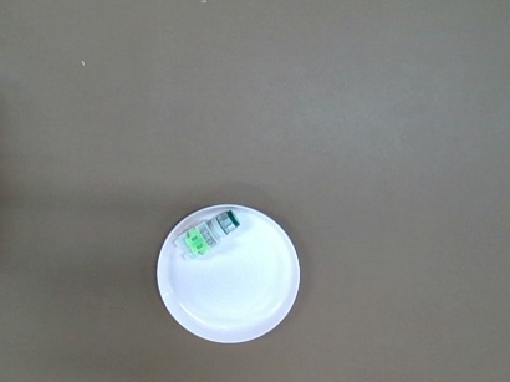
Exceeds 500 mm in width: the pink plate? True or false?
false
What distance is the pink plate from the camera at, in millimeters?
643
